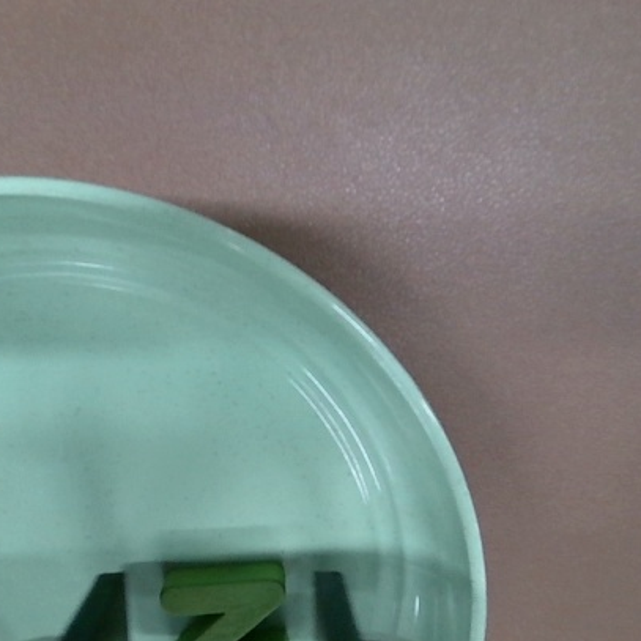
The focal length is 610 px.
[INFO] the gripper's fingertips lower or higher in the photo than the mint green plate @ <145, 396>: lower
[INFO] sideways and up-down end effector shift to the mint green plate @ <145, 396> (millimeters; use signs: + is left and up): (16, 58)
